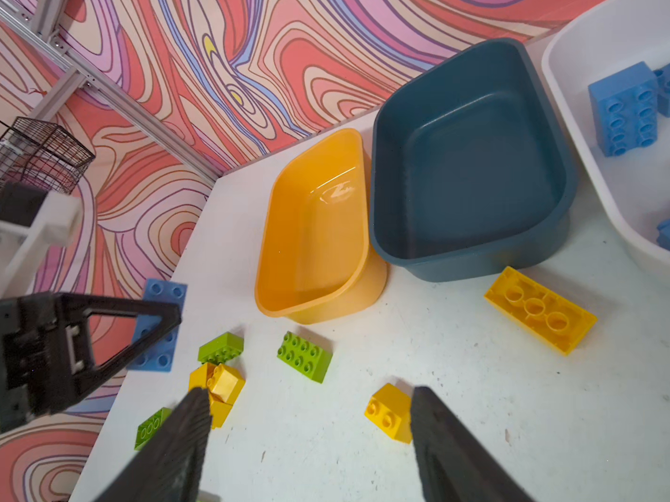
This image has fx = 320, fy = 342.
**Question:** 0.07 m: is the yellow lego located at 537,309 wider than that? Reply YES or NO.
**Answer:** NO

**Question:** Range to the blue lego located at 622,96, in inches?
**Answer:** That's 9.0 in.

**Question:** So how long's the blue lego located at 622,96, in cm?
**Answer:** I'd put the blue lego located at 622,96 at 6.3 cm.

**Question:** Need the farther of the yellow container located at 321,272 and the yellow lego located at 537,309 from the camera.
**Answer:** Probably the yellow container.

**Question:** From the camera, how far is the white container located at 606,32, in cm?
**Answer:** It's roughly 28.4 cm from the lens.

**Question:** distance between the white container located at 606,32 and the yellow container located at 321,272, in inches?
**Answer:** Straight line: 14.2 in.

